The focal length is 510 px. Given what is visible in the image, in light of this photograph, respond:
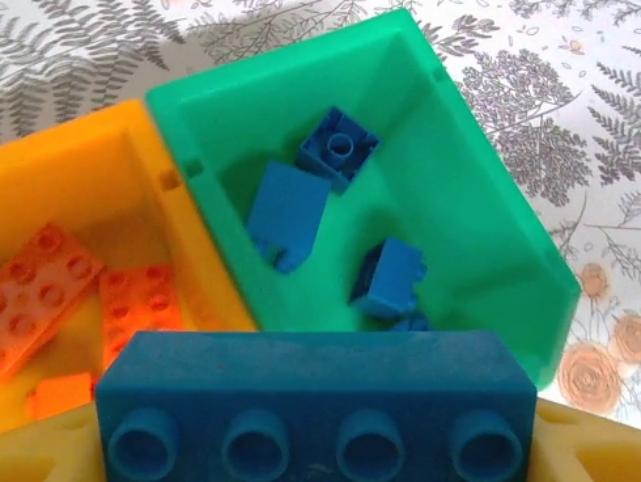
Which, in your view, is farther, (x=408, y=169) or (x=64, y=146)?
(x=408, y=169)

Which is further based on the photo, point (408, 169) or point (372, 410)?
point (408, 169)

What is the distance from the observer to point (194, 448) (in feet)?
0.237

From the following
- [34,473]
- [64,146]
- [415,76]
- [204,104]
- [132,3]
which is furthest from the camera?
[132,3]

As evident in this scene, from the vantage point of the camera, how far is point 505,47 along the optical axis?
0.332 metres

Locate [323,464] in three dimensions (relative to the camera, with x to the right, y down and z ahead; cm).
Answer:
(0.0, 3.2, 7.3)

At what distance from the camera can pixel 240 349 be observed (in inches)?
3.14

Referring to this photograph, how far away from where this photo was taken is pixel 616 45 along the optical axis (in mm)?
357

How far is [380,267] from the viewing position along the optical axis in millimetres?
235

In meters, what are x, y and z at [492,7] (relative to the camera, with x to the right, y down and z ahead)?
(0.114, -0.155, 0.339)

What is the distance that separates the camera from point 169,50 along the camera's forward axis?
0.275m

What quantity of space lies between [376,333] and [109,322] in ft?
0.502

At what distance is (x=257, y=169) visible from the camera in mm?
265

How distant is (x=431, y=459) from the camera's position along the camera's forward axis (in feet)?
0.239

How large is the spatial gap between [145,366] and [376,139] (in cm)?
20.5

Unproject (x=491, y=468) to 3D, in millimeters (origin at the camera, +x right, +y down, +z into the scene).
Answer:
(25, 33, 75)

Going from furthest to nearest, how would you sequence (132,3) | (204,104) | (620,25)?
(620,25) → (132,3) → (204,104)

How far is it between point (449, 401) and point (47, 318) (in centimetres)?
18.8

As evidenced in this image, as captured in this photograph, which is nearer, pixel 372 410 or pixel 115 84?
pixel 372 410

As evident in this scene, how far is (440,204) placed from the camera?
246mm

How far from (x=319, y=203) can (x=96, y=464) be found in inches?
6.78

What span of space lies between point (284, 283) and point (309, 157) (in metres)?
0.064

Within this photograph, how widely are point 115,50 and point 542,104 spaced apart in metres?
0.259
